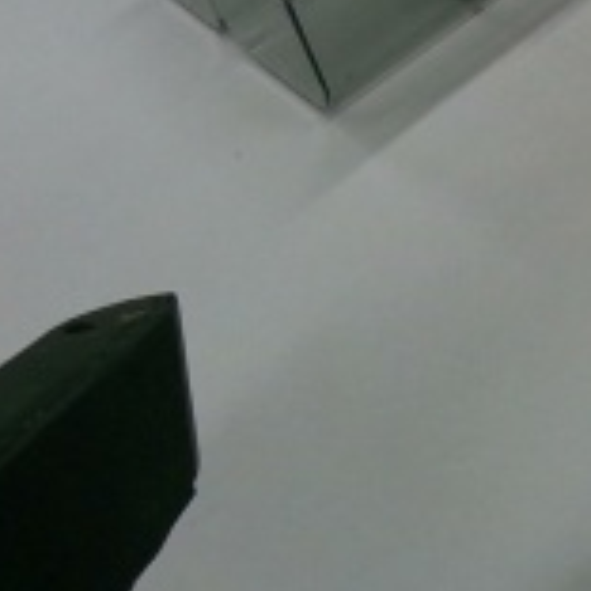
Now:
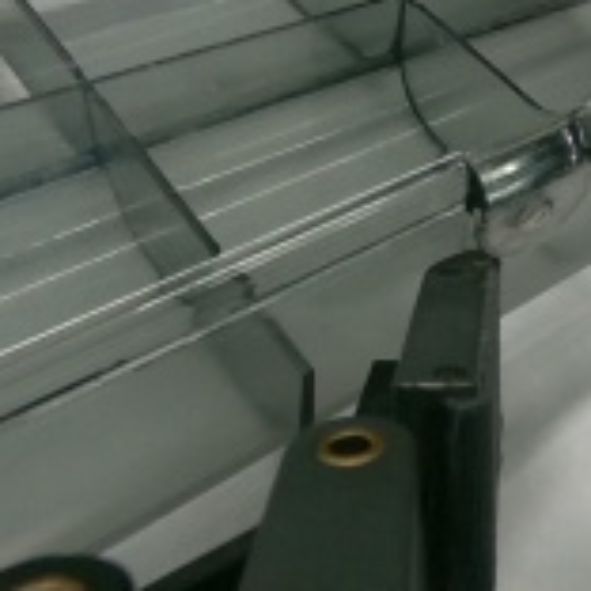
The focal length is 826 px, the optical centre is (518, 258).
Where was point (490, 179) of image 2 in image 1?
out of view
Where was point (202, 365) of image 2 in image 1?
out of view
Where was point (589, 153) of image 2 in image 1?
out of view
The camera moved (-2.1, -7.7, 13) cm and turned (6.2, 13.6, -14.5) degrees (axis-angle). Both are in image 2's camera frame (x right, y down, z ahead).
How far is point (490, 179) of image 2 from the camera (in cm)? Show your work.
Match in image 1: out of view, so can't triangulate
Estimated depth ≈ 8.7 cm
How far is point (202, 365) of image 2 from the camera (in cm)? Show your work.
Match in image 1: out of view, so can't triangulate
Estimated depth ≈ 8.3 cm
